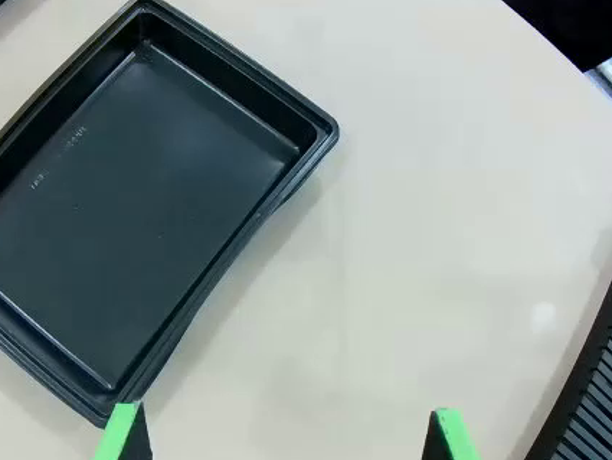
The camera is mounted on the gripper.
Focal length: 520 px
Q1. The spot at (542, 294): more than 20cm from the lens or not?
A1. yes

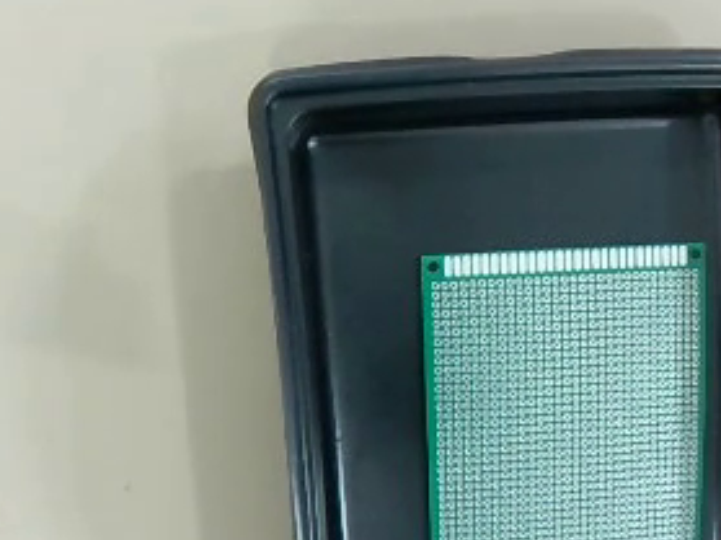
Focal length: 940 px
Q2. The BCB at pixel (567, 453): more than 40cm from the lens or not?
A2. no

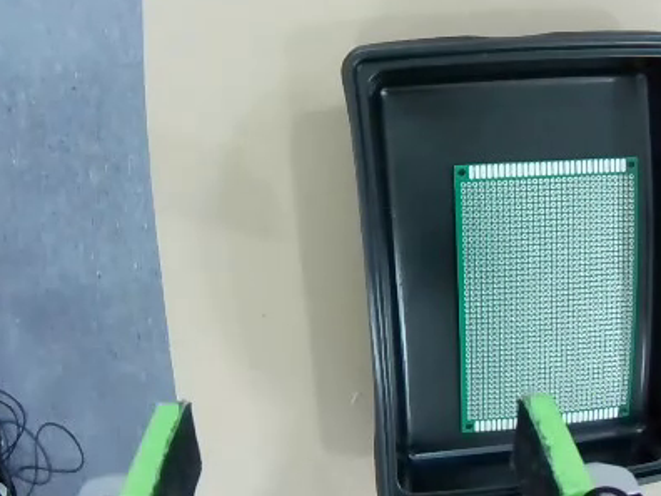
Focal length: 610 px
Q3. The spot at (176, 481): more than 20cm from the lens or not?
A3. no

